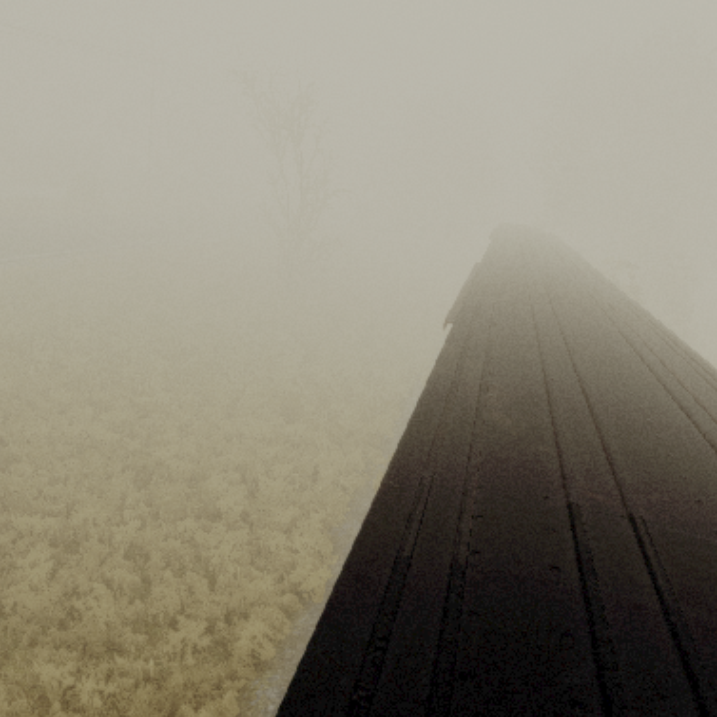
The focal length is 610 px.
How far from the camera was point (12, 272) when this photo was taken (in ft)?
78.8

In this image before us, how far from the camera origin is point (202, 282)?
28.9 metres

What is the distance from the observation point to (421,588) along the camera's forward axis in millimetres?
2514

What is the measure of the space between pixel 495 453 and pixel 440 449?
35cm

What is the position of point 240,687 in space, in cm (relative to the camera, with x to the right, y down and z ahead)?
(-160, 445, 813)

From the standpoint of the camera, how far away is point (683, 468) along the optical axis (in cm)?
393

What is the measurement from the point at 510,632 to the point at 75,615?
8221mm

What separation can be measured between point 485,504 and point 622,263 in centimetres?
2731

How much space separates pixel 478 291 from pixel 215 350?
1299 cm

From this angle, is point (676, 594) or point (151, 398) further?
point (151, 398)

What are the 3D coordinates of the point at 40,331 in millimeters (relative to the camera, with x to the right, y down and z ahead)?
(-9810, -811, 18483)

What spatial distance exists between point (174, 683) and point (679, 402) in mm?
6745

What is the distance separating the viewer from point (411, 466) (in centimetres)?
365

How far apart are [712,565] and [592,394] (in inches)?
92.1

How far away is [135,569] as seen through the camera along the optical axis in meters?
10.2

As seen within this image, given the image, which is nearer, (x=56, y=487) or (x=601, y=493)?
(x=601, y=493)

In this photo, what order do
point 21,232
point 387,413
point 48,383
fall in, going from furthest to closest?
1. point 21,232
2. point 387,413
3. point 48,383

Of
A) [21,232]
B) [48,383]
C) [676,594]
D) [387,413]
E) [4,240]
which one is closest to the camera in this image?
[676,594]

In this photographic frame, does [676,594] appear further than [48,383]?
No
